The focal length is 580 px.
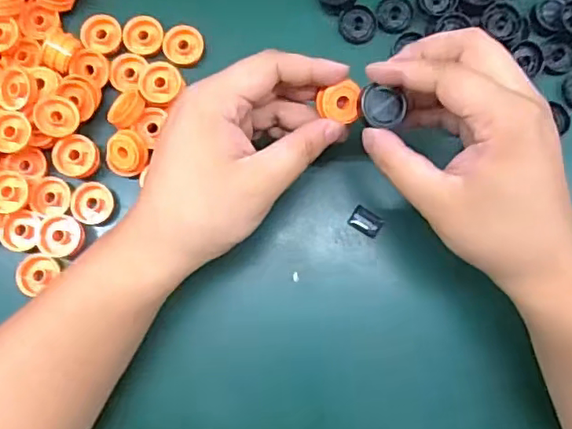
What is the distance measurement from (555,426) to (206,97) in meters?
0.27

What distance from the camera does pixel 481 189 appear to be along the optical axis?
26.8cm

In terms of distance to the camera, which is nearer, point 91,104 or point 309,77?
point 309,77

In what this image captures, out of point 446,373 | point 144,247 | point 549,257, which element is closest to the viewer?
point 549,257

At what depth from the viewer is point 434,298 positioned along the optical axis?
36.6 centimetres

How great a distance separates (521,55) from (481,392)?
218 millimetres

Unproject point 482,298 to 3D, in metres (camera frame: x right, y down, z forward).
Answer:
(0.122, 0.052, 0.355)

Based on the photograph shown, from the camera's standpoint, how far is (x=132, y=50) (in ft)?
1.26

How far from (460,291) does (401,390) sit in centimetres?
7.3

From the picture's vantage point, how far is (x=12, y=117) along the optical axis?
1.182ft

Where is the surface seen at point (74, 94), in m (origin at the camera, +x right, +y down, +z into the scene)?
(-0.132, -0.075, 0.370)

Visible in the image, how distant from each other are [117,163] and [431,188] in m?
0.20

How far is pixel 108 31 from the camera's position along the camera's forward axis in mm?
384

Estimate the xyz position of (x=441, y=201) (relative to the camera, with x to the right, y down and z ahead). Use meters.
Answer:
(0.076, -0.006, 0.279)

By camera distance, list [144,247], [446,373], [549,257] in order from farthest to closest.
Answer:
[446,373], [144,247], [549,257]

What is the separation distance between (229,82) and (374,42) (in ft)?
0.48

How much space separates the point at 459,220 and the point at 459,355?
0.12 m

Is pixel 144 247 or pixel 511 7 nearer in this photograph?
pixel 144 247

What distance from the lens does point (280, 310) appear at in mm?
369

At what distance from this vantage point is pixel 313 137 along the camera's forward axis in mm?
306

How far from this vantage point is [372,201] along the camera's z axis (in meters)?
0.37

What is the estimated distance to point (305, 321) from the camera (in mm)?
370

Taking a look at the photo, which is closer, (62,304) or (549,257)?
(549,257)
